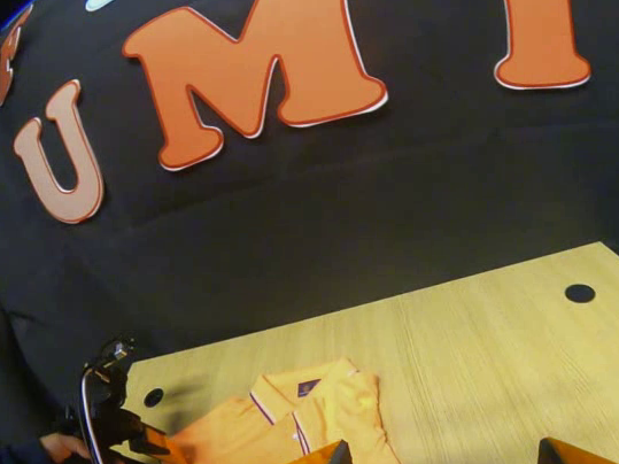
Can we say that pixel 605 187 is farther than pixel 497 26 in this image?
Yes

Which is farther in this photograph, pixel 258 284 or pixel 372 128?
pixel 258 284

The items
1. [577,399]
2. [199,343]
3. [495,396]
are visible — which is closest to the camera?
[577,399]

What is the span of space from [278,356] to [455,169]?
459 millimetres

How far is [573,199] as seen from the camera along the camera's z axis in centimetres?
51.0

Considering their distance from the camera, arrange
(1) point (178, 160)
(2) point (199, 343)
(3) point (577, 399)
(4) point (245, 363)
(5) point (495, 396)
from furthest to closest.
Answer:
(2) point (199, 343), (4) point (245, 363), (1) point (178, 160), (5) point (495, 396), (3) point (577, 399)

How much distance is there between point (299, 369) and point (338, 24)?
57.9 cm

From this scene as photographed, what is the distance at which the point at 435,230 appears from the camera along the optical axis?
0.575m

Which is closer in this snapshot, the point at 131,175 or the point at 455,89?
the point at 455,89

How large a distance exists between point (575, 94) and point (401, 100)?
26.4 centimetres

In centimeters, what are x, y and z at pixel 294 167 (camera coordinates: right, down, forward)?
(-2.6, -10.7, 53.5)

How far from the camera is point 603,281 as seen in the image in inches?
18.59

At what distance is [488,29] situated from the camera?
38.7 centimetres

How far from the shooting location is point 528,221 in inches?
21.44

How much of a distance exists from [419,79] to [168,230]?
0.470 m

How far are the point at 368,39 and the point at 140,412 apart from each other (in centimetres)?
79.4

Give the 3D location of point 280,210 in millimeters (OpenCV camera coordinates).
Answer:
(-46, -38, 578)

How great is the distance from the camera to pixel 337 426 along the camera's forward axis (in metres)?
0.410

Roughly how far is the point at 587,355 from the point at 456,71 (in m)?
0.478

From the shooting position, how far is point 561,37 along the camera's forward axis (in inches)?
14.44

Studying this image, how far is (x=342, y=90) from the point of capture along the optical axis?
18.32 inches

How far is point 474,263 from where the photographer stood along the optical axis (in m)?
0.604

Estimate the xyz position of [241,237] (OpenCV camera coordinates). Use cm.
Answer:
(-11.3, 0.7, 60.8)
